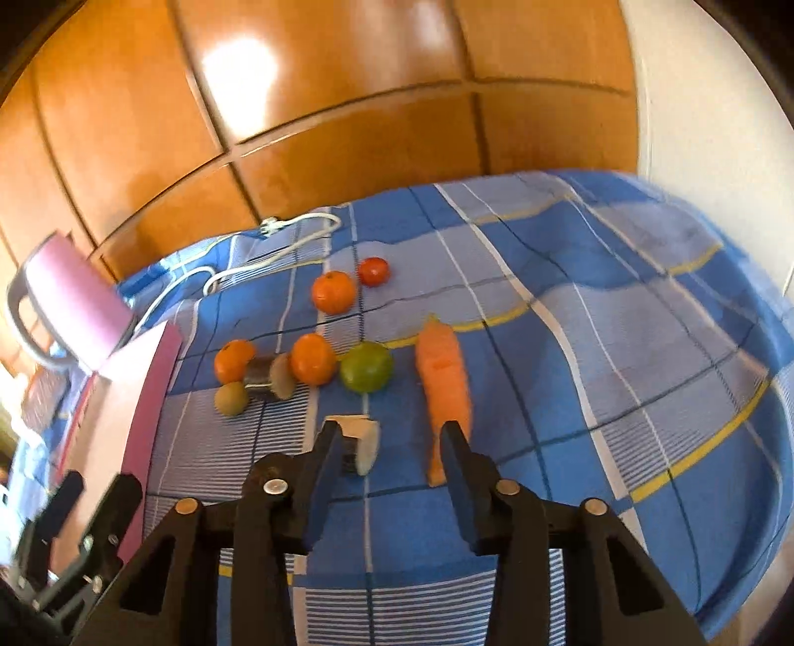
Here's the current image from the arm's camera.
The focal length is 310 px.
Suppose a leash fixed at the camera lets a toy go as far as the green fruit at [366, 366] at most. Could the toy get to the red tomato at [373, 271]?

No

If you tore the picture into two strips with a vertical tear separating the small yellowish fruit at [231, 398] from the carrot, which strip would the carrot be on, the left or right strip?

Right

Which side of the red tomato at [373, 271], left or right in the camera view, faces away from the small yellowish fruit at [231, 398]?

Right

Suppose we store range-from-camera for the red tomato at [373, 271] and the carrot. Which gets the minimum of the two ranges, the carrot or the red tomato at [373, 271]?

The carrot

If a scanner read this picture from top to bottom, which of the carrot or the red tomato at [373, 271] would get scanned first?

The red tomato

